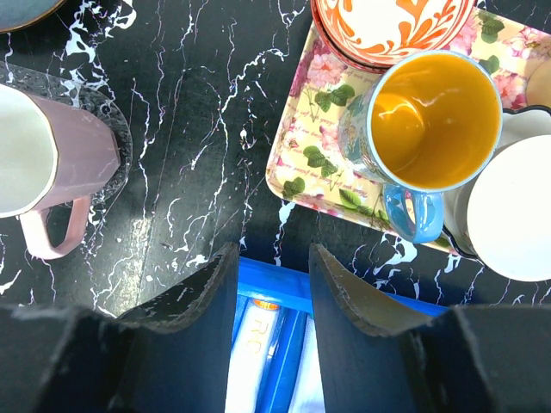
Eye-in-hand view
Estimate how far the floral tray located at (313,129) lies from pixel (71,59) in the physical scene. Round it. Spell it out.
Twenty-three centimetres

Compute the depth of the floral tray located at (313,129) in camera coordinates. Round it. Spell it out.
Thirty-two centimetres

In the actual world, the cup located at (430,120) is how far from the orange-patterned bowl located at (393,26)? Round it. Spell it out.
Nine centimetres

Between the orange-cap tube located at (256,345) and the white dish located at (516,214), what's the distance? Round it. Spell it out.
Twenty-five centimetres

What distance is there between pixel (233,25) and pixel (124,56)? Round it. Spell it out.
Eleven centimetres

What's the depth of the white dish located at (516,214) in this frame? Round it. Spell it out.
Twenty-six centimetres

